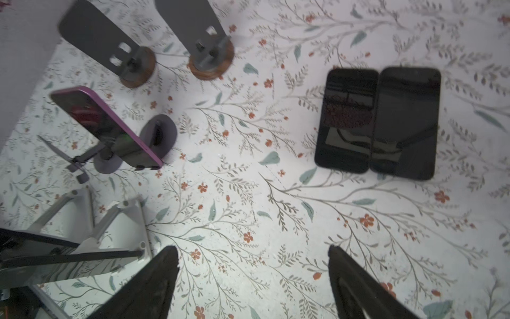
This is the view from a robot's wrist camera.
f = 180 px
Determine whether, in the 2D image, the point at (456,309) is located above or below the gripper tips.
Below.

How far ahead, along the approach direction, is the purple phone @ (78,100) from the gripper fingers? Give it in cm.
16.0cm.

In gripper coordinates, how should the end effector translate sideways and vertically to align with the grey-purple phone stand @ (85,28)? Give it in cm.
26.6cm to the left, then 12.9cm up.

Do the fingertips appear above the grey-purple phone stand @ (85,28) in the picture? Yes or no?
No.

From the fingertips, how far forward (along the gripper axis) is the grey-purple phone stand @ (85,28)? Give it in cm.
28.3cm.

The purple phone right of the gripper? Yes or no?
No.

